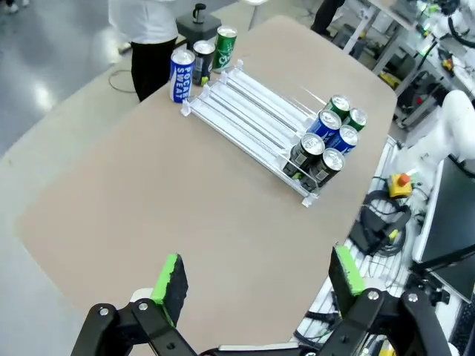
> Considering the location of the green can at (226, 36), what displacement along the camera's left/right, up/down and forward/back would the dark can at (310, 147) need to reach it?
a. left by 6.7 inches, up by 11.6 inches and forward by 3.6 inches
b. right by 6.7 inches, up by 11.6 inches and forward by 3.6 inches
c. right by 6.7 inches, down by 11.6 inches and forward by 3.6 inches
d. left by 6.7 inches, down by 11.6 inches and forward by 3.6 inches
a
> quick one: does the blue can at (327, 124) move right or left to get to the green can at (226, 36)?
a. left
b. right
a
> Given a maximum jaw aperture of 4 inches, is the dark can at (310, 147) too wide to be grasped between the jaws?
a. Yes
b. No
b
